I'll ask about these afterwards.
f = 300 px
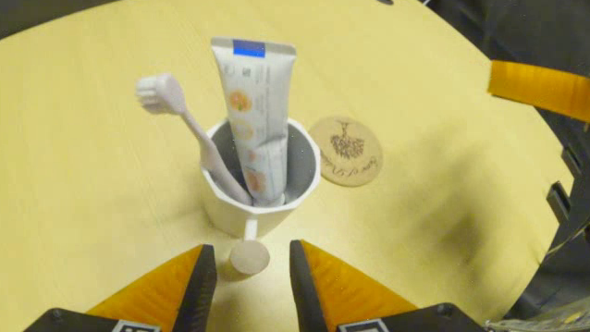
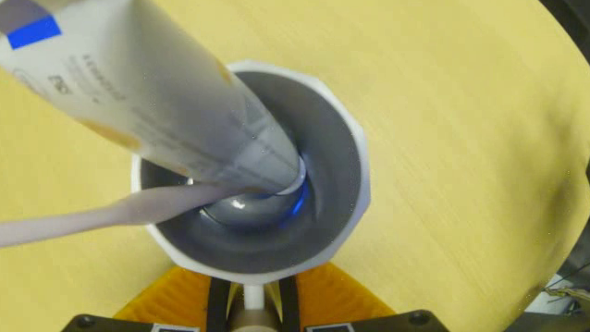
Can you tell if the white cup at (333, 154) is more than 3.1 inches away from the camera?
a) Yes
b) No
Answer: a
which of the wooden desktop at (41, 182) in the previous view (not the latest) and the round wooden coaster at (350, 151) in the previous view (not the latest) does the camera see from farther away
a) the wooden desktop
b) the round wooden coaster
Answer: b
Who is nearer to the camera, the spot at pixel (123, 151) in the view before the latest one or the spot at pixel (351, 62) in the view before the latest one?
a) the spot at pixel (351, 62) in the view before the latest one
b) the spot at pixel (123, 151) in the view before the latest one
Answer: b
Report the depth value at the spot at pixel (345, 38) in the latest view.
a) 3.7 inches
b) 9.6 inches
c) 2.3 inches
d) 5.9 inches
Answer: b
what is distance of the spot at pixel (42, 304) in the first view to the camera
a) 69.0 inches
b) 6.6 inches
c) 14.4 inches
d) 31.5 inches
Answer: b
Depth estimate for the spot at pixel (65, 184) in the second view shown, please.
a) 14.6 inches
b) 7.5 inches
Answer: b
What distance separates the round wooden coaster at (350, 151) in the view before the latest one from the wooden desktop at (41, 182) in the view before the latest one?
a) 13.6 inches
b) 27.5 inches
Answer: a
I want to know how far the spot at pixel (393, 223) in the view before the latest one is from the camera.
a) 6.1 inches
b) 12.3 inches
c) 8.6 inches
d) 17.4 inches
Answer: b
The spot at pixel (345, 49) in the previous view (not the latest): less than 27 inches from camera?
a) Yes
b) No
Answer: a
